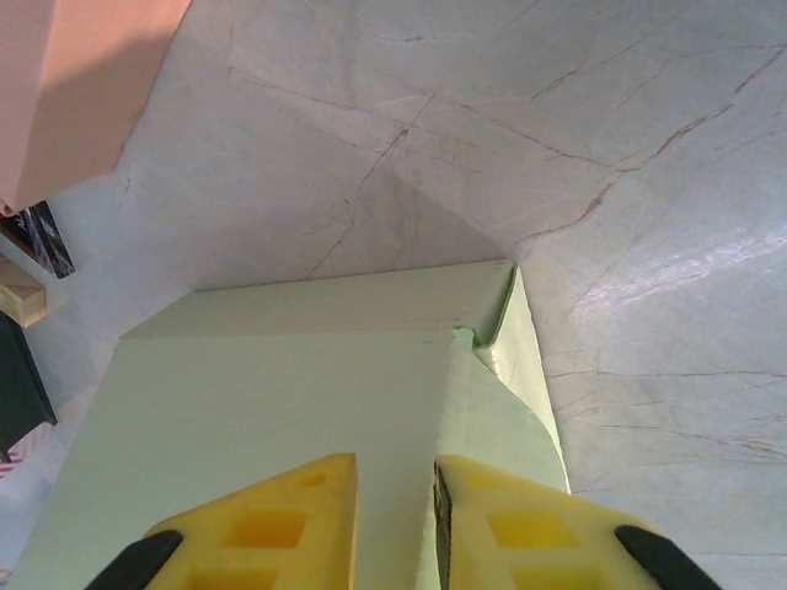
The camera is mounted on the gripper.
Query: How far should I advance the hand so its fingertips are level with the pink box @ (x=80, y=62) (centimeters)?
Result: approx. 7 centimeters
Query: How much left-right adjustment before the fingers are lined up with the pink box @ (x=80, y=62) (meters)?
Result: left: 0.08 meters
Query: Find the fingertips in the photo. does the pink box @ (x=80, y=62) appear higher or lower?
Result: higher
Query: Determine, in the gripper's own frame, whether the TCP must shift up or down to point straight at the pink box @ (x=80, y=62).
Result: up
